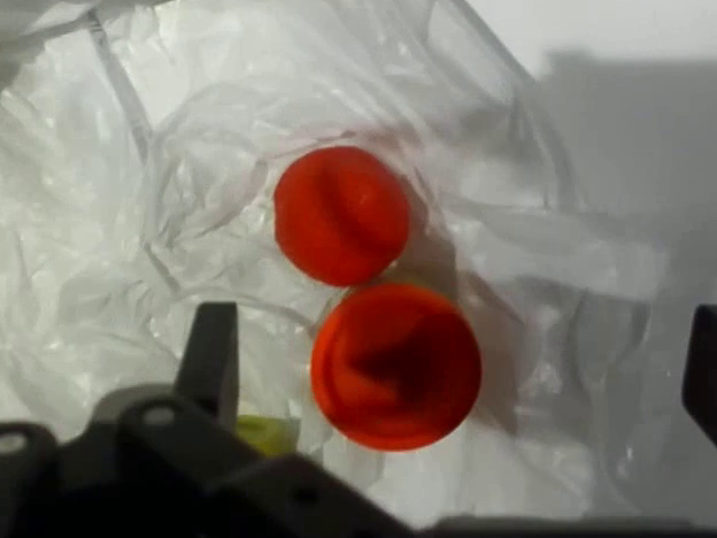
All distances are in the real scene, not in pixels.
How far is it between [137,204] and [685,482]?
220 millimetres

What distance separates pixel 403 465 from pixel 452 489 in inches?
0.76

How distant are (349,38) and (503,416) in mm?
136

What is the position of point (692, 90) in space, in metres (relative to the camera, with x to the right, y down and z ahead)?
(0.110, -0.059, 0.283)

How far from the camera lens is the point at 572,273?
26.0cm

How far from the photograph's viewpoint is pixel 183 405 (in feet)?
0.387

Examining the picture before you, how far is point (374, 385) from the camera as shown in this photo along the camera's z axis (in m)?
0.259

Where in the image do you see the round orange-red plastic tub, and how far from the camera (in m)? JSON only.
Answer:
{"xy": [396, 366], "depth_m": 0.259}

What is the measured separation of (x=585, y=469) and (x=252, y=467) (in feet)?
0.719

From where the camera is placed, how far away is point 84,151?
284 mm

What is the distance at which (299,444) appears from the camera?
31.4 cm

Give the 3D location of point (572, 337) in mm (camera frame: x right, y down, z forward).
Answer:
(65, 21, 265)

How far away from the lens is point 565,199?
0.284m

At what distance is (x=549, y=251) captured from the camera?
0.853ft

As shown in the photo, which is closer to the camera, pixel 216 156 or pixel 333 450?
pixel 216 156

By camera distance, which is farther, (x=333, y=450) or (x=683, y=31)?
(x=333, y=450)

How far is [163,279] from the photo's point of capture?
297 mm
